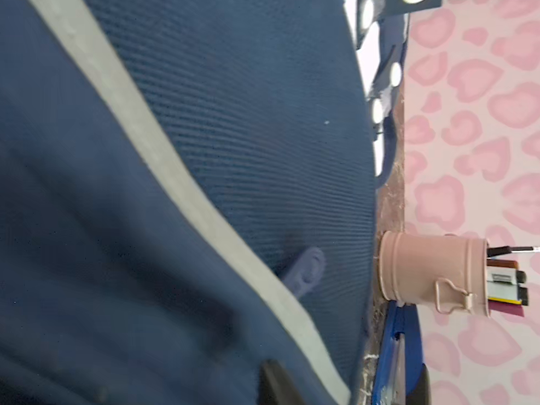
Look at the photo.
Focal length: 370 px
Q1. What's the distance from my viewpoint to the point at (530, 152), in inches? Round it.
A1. Approximately 28in.

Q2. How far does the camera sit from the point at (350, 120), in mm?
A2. 150mm or so.

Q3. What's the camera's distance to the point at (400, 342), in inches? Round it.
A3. The camera is 23in from the point at (400, 342).

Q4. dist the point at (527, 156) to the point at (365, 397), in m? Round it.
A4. ~0.46m

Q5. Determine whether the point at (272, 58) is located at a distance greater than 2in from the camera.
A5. yes

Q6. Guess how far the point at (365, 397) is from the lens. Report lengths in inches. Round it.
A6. The point at (365, 397) sits about 20in away.

